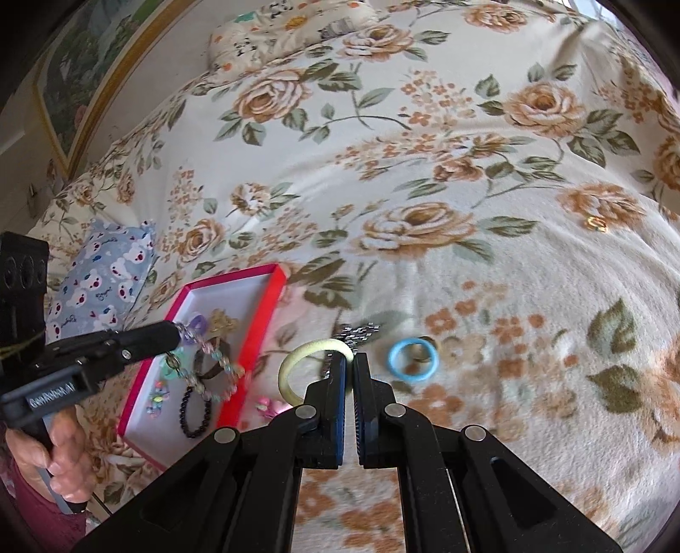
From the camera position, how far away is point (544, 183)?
268 millimetres

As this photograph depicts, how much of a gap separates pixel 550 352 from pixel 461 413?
8.2 centimetres

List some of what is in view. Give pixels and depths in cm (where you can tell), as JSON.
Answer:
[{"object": "small cushion", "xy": [101, 272]}, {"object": "smaller ring", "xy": [419, 349]}, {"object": "box", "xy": [238, 293], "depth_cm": 36.6}, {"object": "bed", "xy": [531, 297], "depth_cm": 18.2}, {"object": "chain", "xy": [361, 332]}, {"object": "pastel beaded bracelet", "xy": [212, 362]}]

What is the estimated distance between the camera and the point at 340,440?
0.07m

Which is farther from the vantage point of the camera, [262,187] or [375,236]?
[262,187]

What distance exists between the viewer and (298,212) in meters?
0.48

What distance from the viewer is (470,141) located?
391 millimetres

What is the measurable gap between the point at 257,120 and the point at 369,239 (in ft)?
1.33

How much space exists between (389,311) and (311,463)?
190mm

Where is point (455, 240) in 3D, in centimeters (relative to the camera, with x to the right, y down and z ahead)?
(12.1, -5.6, 26.7)

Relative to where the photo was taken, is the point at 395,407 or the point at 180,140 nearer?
the point at 395,407

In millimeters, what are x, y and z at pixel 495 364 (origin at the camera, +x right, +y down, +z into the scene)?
(111, 54, 165)

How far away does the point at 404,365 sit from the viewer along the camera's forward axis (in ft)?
0.66

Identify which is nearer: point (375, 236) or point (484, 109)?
point (375, 236)

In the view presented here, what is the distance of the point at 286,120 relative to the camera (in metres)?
0.46

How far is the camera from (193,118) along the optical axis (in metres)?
0.46

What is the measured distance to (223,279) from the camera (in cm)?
37.7

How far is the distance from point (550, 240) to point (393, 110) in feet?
1.26
